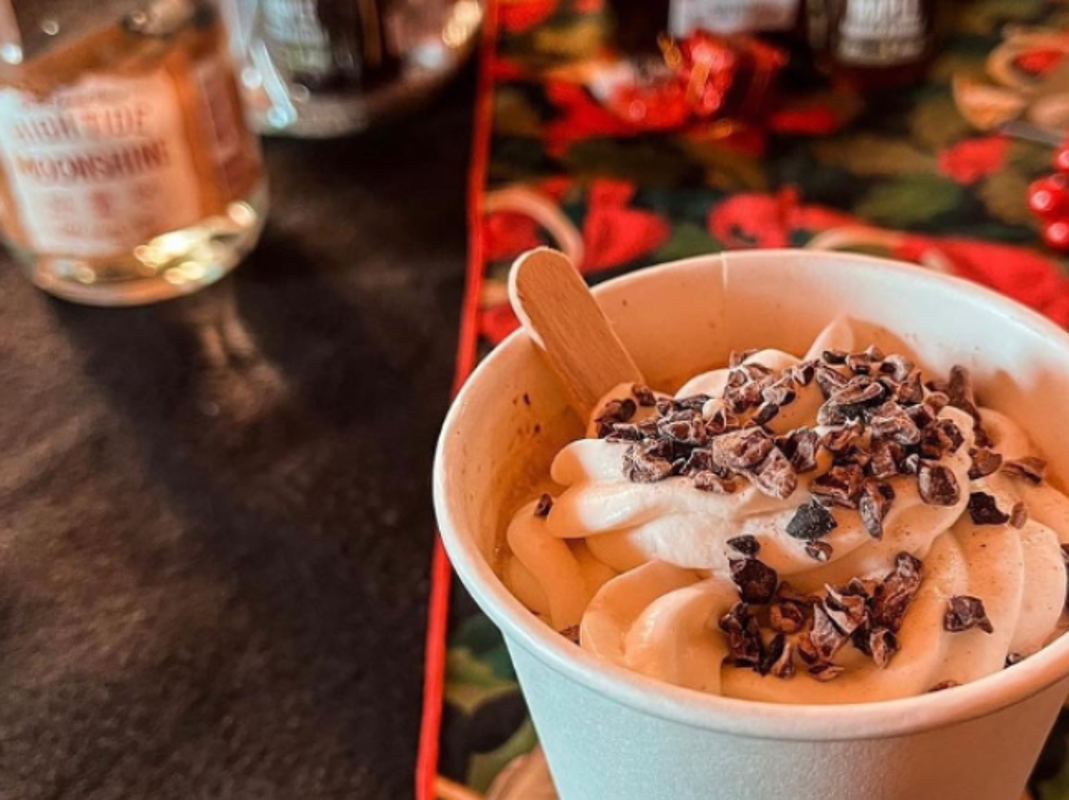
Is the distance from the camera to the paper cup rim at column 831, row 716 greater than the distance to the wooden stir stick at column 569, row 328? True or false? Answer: false
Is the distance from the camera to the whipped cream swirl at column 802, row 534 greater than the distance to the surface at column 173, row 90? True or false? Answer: false
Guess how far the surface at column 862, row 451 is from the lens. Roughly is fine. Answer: 0.24 m
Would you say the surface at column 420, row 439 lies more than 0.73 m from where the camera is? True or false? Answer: false
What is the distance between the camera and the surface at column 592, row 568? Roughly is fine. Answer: 0.24 m
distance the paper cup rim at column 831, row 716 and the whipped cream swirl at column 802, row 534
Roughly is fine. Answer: 0.03 m
